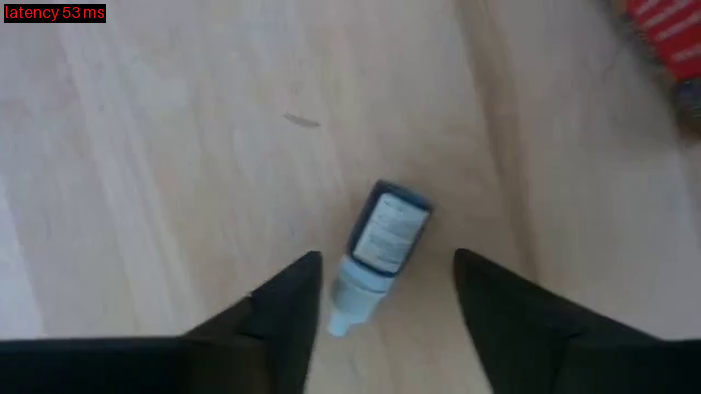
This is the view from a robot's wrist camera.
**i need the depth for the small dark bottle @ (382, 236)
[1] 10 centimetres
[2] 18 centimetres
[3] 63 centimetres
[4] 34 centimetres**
1

